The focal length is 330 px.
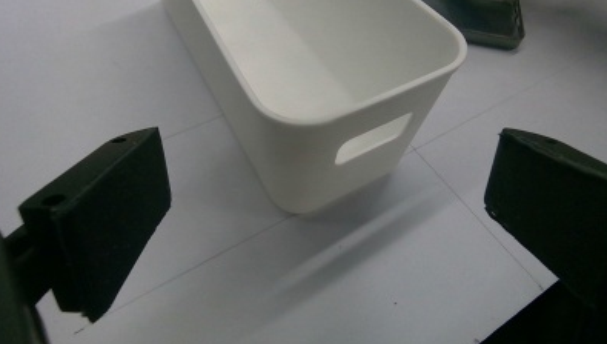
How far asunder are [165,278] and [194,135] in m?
0.096

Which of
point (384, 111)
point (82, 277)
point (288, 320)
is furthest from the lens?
point (288, 320)

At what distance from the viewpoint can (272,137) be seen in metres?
0.127

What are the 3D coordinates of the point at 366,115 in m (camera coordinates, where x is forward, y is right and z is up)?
(0.127, 0.024, 0.021)

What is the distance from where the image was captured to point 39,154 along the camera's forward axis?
220 millimetres

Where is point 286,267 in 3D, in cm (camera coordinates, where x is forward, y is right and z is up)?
(18.4, -0.9, -5.3)

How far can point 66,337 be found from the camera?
0.165 m

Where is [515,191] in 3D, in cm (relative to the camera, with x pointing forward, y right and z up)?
(8.2, 5.3, -0.5)

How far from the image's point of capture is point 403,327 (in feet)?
0.554

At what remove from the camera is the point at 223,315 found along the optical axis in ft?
0.560

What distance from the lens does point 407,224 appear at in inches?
7.80

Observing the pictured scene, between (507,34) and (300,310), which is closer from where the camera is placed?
(300,310)

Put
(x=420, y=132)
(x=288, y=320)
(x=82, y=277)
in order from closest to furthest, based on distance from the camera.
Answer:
(x=82, y=277) → (x=288, y=320) → (x=420, y=132)

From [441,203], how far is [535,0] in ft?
0.865

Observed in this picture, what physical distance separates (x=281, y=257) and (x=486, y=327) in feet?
0.367

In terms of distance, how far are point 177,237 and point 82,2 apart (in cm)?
26.5

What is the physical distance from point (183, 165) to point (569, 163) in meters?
0.200

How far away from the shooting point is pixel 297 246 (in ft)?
0.624

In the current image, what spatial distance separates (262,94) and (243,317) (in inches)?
6.06

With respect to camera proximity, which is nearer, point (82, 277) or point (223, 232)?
point (82, 277)

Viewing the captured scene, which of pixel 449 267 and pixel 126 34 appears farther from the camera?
pixel 126 34

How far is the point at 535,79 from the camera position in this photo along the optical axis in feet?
0.869

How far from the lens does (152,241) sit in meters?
0.191
